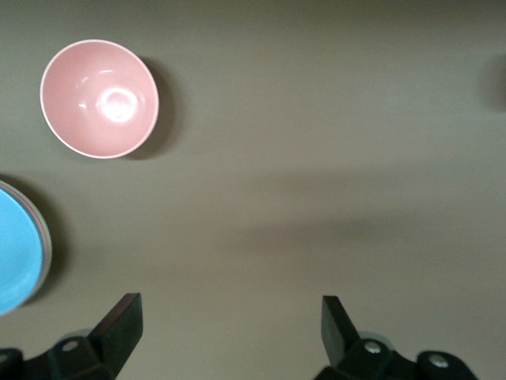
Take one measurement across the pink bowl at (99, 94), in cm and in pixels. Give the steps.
Physical size ≈ 13.6 cm
Opposite edges: (99, 39), (99, 157)
Size in pixels = 157 - 39 = 118 px
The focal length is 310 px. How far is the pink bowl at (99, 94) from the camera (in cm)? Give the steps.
Depth = focal length * physical size / size in pixels = 310 * 13.6 / 118 = 35.7 cm
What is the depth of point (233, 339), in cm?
47.1
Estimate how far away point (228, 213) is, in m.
0.439
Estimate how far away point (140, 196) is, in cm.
43.1
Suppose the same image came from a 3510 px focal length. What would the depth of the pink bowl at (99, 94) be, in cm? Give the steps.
Depth = focal length * physical size / size in pixels = 3510 * 13.6 / 118 = 404.5 cm
